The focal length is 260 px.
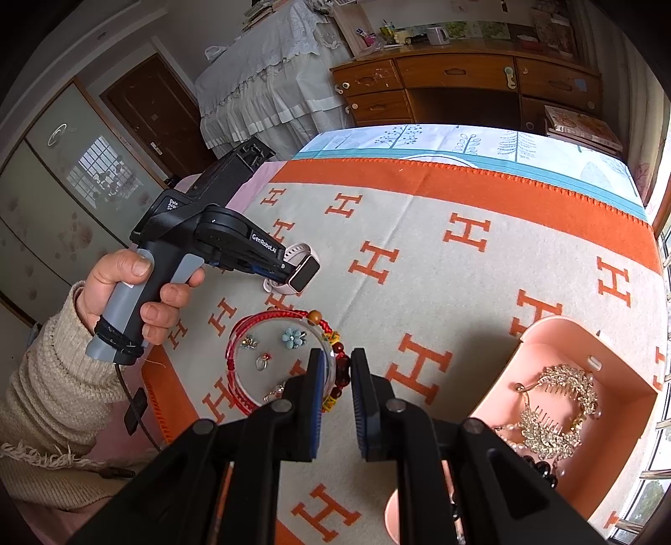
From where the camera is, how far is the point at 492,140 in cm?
29.9

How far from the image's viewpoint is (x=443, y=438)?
6.7 cm

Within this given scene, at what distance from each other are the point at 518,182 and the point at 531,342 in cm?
21.1

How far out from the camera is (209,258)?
19.8 cm

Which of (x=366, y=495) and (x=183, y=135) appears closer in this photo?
(x=366, y=495)

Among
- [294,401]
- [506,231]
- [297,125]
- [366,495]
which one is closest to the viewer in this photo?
[294,401]

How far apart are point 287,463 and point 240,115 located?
1.914 metres

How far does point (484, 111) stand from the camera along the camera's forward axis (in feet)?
2.425

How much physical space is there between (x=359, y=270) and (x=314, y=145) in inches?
15.47

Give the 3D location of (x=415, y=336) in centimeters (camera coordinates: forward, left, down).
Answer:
(20.8, -6.7, 4.0)

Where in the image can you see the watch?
(305,273)

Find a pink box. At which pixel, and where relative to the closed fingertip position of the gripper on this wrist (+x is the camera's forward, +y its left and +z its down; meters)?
(545, 335), offset (0.004, -0.145, -0.004)

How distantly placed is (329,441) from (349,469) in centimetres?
3.1

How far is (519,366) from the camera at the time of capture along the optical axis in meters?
0.151

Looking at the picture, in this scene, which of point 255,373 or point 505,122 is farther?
point 505,122

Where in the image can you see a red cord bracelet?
[235,348]

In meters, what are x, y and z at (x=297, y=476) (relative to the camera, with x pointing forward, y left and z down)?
(0.179, 0.034, 0.164)

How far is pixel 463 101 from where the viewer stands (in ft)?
2.508

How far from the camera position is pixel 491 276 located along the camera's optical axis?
7.98 inches

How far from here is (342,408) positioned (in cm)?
20.0
